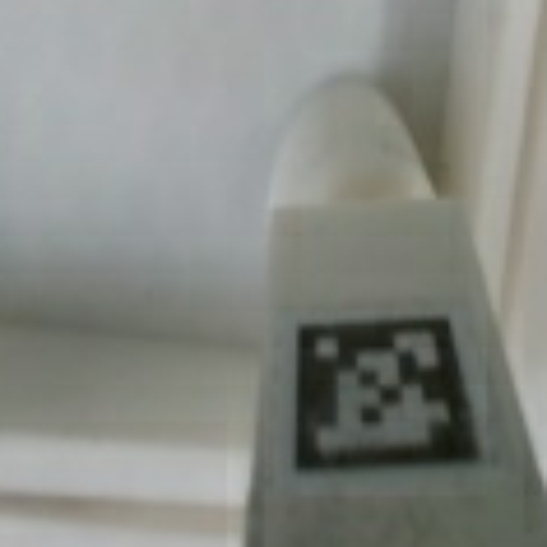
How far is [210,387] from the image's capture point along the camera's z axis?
0.15 metres

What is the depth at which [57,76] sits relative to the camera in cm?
14.7

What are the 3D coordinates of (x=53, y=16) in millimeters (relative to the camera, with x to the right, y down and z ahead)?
(-41, -27, 145)

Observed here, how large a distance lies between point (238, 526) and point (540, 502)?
8.0 centimetres

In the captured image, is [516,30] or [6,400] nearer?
[516,30]

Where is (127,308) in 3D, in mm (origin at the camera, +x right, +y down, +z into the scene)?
(-31, 4, 158)

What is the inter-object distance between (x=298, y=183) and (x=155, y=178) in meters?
0.03

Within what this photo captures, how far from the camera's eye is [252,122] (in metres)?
0.15

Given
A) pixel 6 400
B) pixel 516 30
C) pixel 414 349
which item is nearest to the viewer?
pixel 414 349

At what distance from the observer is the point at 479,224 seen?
129 millimetres

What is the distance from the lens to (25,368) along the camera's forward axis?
150 millimetres

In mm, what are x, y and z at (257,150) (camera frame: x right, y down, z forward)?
(-3, -14, 152)

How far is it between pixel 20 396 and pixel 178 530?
1.30 inches

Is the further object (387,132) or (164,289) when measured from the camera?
(164,289)

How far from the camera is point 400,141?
132 mm

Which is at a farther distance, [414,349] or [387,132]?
[387,132]

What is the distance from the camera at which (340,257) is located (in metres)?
0.09

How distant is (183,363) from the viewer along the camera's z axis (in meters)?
0.16

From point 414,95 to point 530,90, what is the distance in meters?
0.03

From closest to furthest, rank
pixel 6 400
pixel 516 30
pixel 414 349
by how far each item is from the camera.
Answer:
pixel 414 349
pixel 516 30
pixel 6 400

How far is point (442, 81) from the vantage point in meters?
0.15

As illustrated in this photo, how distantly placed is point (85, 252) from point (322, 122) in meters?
0.05
